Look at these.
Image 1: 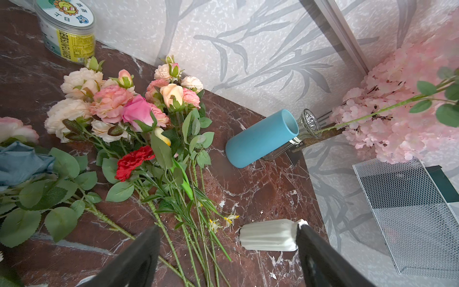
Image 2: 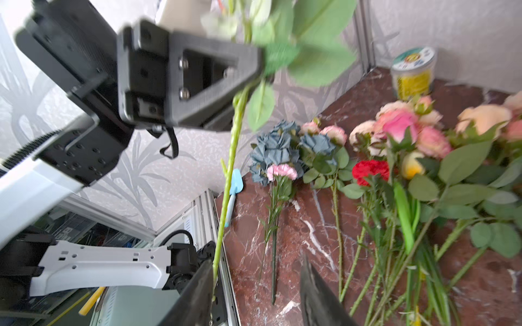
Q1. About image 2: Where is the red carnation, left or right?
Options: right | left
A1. right

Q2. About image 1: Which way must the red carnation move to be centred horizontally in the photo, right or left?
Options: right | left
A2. right

